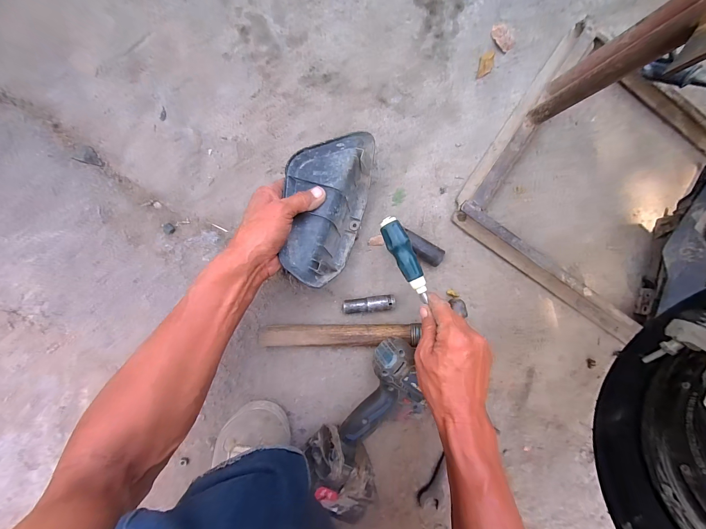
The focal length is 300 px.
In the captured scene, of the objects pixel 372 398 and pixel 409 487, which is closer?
pixel 372 398

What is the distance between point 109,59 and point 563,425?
0.87 metres

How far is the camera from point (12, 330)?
0.41 metres

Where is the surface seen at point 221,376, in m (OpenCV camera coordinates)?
(-0.194, 0.165, 0.441)

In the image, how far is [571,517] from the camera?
49.8cm

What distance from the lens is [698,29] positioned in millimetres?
235

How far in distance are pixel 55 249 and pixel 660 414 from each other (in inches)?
29.48

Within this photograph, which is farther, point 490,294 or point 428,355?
point 490,294

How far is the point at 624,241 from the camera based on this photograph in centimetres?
49.5

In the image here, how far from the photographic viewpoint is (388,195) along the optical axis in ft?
1.49

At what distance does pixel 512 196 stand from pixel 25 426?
784 mm

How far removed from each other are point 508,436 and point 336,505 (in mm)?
301

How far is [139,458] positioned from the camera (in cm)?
27.3

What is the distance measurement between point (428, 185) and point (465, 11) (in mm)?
259

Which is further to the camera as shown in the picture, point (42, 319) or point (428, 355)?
point (42, 319)

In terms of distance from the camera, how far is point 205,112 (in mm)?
418

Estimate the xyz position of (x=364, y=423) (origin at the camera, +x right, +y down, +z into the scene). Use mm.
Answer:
(16, 215, 402)

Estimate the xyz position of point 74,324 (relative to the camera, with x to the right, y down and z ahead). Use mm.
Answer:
(-394, 85, 421)

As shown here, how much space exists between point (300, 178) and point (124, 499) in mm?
360

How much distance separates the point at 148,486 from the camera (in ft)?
0.95

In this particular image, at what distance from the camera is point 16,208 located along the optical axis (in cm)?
39.2
